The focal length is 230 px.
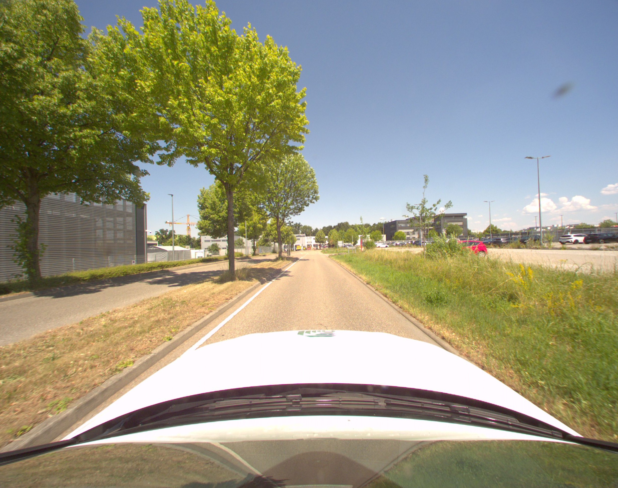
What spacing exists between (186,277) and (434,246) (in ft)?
50.0

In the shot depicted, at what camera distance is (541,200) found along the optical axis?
2558 centimetres

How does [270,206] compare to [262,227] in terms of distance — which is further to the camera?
[262,227]

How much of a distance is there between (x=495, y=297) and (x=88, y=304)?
1013 centimetres

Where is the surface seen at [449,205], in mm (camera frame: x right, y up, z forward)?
(6928, 1837, 11732)

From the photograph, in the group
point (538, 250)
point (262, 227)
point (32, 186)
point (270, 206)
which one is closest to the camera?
point (32, 186)

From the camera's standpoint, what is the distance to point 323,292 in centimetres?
741

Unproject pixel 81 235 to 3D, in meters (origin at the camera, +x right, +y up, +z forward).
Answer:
(-20.93, 0.64, 20.87)

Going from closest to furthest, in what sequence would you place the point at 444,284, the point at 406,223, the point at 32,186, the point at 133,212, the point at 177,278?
the point at 444,284
the point at 32,186
the point at 177,278
the point at 406,223
the point at 133,212

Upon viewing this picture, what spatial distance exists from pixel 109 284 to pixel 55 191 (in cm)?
385

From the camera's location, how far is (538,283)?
5.58 m

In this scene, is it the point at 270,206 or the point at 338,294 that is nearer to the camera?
the point at 338,294

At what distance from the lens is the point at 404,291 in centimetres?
615

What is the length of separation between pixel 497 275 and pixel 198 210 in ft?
81.0

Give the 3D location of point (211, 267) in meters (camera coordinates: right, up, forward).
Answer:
(-7.60, -1.81, 17.21)

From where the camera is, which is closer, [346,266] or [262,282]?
[262,282]

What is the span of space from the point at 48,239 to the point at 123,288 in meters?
17.1

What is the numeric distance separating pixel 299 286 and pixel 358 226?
807 inches

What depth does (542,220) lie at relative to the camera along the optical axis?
25.5 m

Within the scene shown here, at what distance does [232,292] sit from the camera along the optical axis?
6957 mm

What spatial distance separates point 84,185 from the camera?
961 cm

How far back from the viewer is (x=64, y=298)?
271 inches

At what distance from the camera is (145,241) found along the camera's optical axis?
94.5 ft
